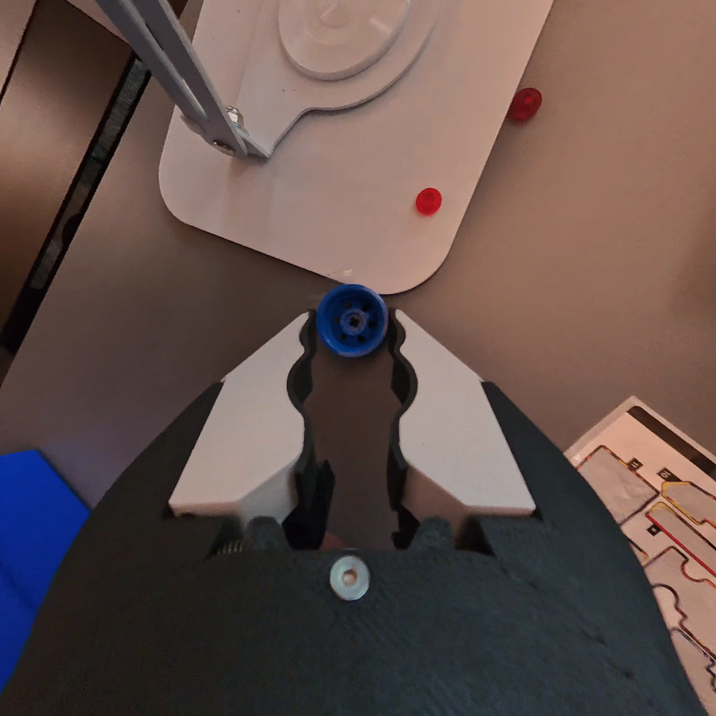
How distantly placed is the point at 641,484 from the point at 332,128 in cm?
20.0

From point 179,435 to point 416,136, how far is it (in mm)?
150

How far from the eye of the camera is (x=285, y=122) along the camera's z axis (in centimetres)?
15.4

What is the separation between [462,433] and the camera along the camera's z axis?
78mm

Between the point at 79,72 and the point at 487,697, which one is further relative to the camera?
the point at 79,72

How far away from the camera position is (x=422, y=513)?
2.82 inches

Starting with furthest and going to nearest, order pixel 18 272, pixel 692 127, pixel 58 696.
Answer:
pixel 18 272 → pixel 692 127 → pixel 58 696

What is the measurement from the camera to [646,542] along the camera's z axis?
12.9 centimetres

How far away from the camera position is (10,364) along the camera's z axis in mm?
234

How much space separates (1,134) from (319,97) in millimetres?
242

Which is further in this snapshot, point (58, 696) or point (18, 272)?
point (18, 272)

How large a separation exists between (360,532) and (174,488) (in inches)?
4.81

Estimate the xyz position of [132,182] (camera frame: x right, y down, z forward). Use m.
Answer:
(-0.135, -0.105, 0.191)

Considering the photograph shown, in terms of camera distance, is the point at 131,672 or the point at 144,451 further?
the point at 144,451

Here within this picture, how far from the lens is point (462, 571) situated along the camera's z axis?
0.051 m

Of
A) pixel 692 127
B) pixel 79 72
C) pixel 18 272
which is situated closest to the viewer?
pixel 692 127

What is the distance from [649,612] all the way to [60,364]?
0.967 feet

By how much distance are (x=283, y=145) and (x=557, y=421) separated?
17.9 centimetres

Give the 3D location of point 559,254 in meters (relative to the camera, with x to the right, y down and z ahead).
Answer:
(0.082, -0.042, 0.135)

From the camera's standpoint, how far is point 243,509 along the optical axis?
63 millimetres

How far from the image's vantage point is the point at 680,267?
0.406 ft

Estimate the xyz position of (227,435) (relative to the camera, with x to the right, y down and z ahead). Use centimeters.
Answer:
(-3.1, 1.8, 7.7)

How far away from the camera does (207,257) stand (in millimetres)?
180
